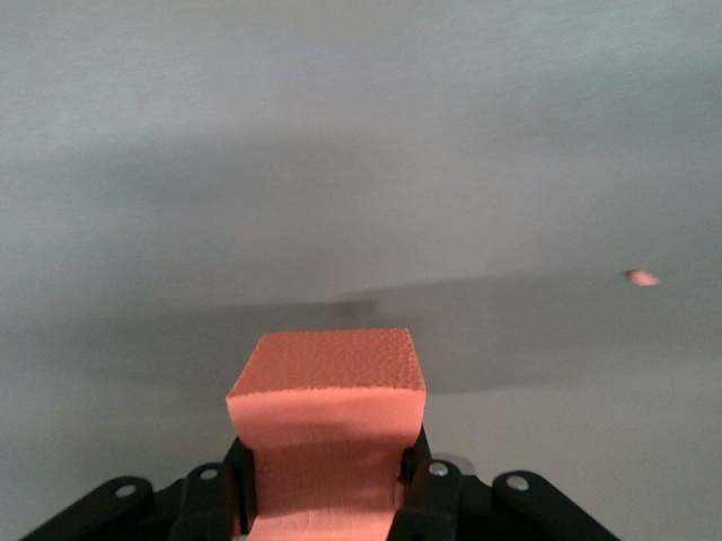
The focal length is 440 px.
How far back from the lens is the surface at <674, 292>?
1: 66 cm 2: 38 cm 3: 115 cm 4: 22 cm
4
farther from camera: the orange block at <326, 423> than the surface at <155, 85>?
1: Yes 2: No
2
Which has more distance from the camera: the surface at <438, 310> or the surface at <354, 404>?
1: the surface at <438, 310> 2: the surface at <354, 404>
1
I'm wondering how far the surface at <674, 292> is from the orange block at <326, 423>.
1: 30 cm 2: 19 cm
2
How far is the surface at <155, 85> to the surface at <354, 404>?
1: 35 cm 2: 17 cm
2
